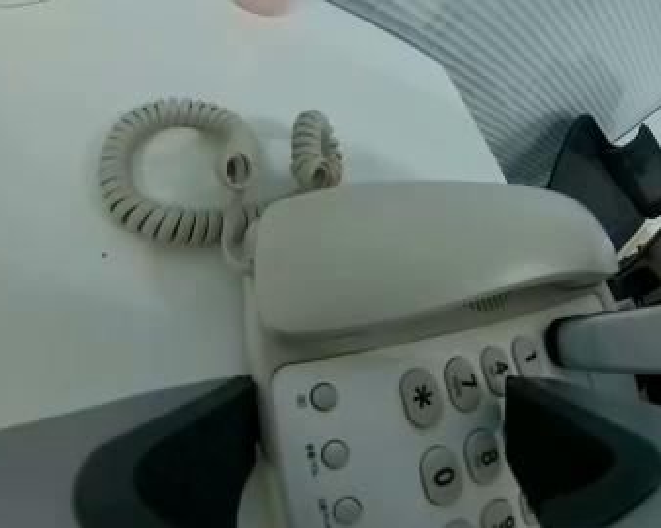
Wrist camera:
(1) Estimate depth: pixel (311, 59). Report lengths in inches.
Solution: ~9.2 inches
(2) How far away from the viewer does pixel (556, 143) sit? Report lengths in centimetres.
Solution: ~67.5 centimetres
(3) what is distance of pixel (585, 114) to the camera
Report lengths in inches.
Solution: ~22.2 inches
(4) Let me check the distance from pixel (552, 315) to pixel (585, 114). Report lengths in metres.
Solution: ~0.862 metres
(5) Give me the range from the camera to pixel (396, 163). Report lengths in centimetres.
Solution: ~22.2 centimetres
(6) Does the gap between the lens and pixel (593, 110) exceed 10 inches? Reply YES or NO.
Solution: YES
